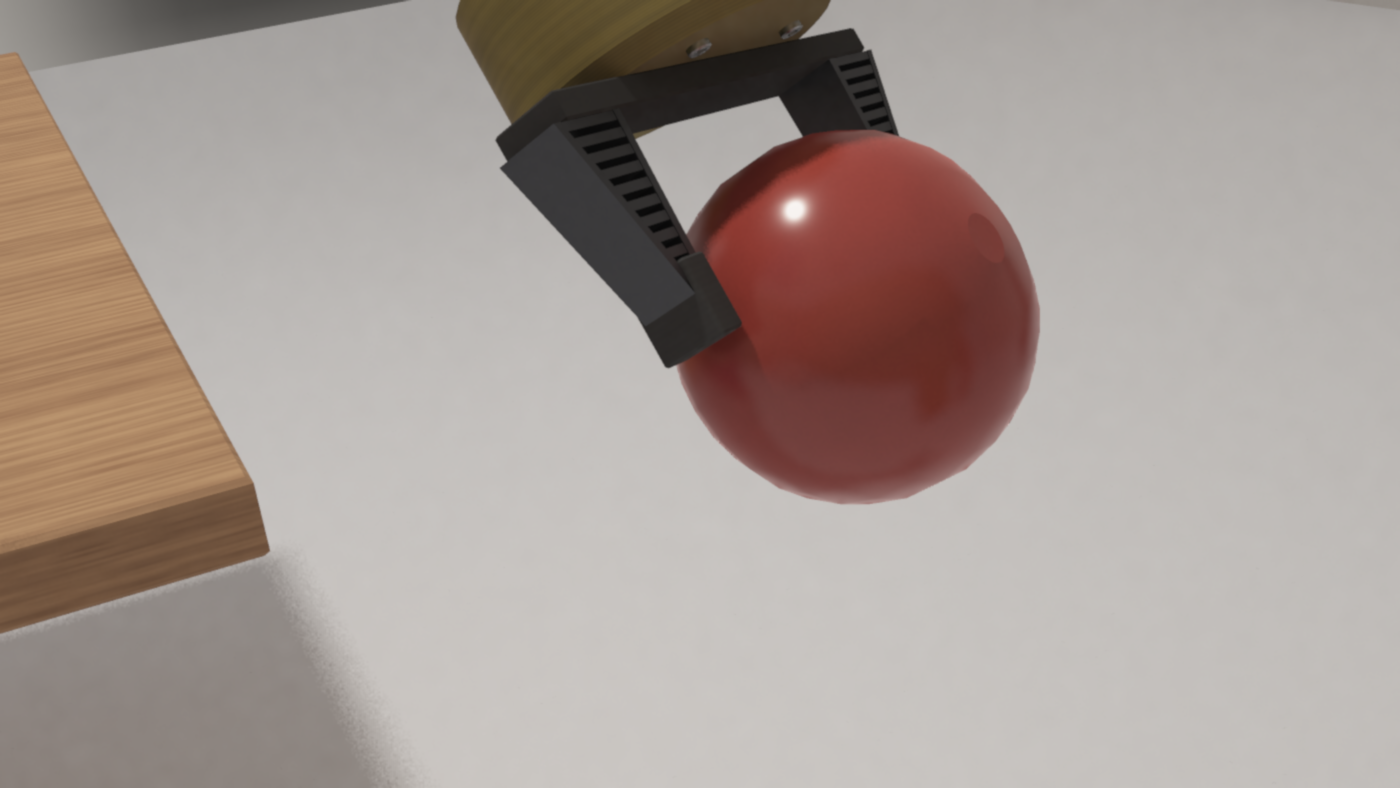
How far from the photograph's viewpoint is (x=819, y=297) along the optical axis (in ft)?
1.008

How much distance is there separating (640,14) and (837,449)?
0.288 ft

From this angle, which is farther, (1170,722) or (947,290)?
(1170,722)

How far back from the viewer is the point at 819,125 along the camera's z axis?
380 millimetres

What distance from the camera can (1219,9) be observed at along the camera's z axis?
384.2cm

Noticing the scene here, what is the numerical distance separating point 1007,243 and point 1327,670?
1211mm

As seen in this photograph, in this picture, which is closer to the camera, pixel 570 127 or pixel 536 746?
pixel 570 127

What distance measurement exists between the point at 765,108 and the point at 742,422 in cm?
321.7

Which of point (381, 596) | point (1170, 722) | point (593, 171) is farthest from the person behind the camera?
point (381, 596)

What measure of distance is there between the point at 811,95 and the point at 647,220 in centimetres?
8.7

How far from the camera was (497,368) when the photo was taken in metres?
2.293

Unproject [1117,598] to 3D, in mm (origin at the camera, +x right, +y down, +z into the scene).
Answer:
(382, 187, 1561)

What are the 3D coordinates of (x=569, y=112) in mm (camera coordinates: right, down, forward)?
(-23, -50, 302)

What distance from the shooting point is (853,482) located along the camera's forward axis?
1.063 ft

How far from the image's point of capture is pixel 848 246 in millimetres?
308

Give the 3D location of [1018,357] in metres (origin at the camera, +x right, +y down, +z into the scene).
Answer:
(0.060, -0.007, 0.323)

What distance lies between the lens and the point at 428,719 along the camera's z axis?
151.0 cm

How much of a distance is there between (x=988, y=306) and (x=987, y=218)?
0.020 meters

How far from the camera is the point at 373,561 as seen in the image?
180.8 cm

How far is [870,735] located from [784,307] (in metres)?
1.146

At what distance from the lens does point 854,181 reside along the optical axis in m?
0.315

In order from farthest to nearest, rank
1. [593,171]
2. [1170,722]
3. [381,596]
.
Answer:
[381,596], [1170,722], [593,171]

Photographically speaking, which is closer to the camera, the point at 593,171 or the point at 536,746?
the point at 593,171
